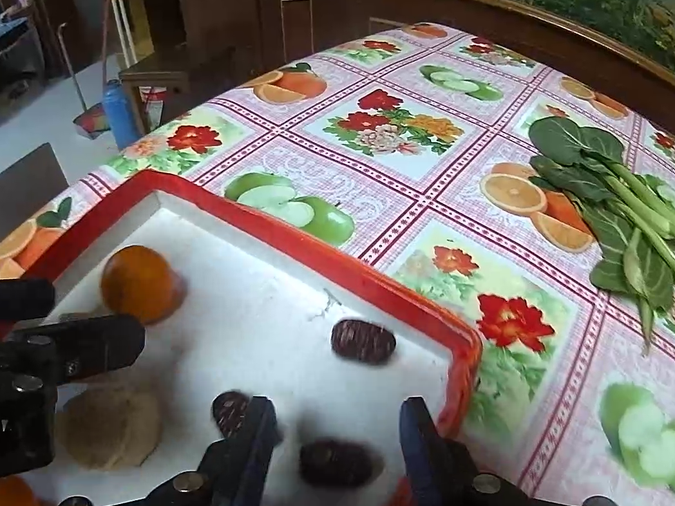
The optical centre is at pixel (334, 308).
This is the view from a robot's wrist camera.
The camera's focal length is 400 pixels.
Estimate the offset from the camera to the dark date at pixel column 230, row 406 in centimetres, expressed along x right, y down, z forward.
(-3.7, 3.7, 13.9)

